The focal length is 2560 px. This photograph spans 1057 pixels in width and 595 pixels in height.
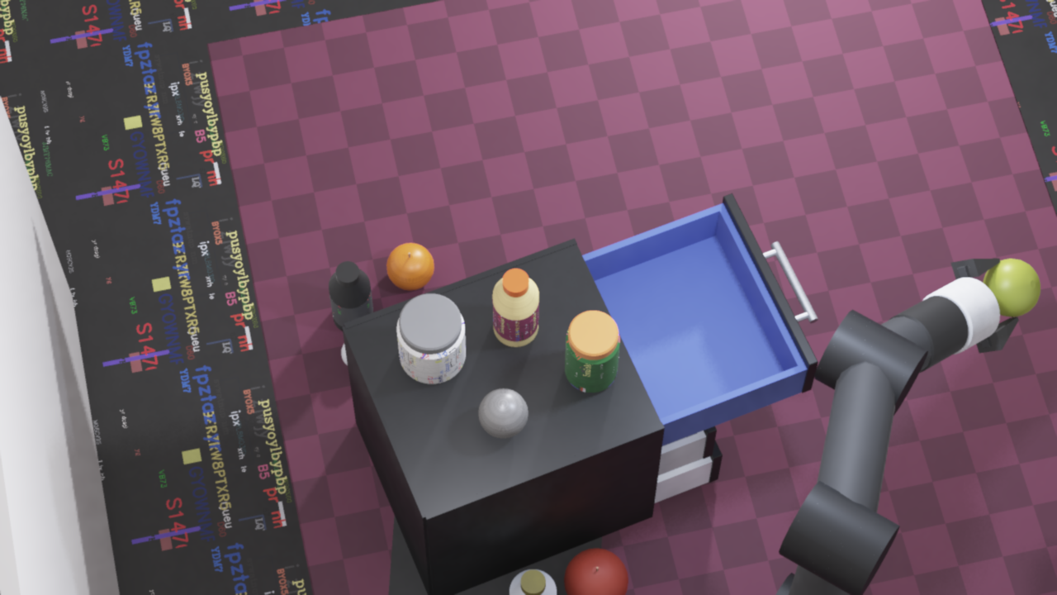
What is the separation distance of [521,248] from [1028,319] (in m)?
0.666

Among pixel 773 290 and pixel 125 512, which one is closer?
pixel 773 290

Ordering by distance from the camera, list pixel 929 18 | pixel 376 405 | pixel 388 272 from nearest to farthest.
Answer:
pixel 376 405 < pixel 388 272 < pixel 929 18

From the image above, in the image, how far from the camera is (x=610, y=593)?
309.0 centimetres

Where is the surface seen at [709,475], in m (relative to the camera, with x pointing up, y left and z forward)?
(-0.222, -0.226, 3.190)

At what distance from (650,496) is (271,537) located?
96.6 cm

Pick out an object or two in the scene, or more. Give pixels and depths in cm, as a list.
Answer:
- bottle (349, 293): 321.6 cm
- jar (431, 339): 288.4 cm

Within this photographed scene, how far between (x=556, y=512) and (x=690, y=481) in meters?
0.219

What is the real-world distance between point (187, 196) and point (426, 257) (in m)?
0.976

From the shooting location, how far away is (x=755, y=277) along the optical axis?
3052mm

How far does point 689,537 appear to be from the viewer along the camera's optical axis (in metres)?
3.187

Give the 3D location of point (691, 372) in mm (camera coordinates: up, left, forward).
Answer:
(-90, -196, 3069)

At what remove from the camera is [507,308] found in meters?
2.904

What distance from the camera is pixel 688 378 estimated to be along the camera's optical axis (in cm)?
306.6

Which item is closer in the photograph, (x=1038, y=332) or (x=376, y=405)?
(x=376, y=405)

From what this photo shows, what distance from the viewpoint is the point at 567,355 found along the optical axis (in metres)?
2.906

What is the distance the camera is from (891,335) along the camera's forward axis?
9.555 ft

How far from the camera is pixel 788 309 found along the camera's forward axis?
118.78 inches
